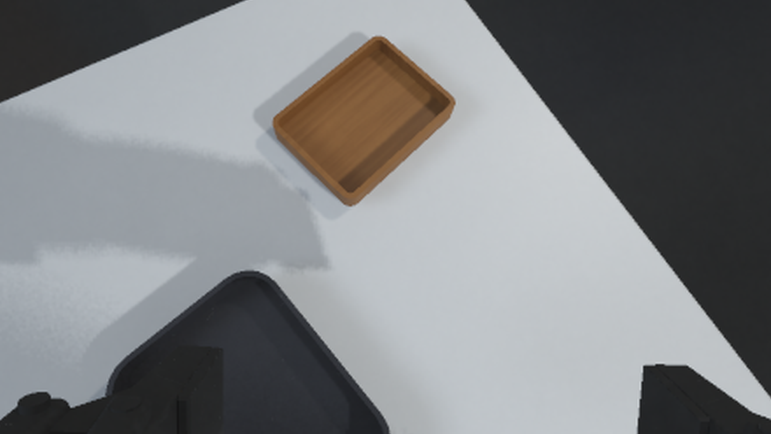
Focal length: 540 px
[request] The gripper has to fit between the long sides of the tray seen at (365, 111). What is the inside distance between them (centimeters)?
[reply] 4.5 cm
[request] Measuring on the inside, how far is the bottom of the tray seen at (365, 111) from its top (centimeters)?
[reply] 0.8 cm
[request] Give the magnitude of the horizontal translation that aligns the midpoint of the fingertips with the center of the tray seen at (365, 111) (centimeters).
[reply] 11.2 cm
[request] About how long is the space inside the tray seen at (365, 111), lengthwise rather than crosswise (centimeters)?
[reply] 6.1 cm
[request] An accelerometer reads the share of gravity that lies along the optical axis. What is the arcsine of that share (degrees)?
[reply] 73°
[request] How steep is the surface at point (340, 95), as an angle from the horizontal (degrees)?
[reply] 1°
